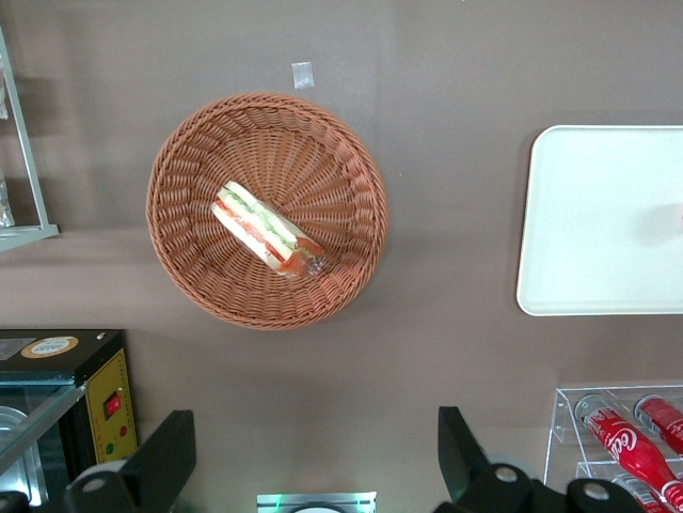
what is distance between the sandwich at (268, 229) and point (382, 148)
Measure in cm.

19.3 centimeters

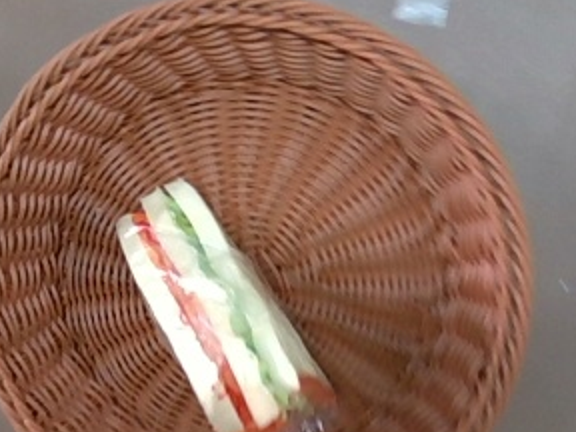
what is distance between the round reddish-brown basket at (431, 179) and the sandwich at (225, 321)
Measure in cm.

14.0 centimeters

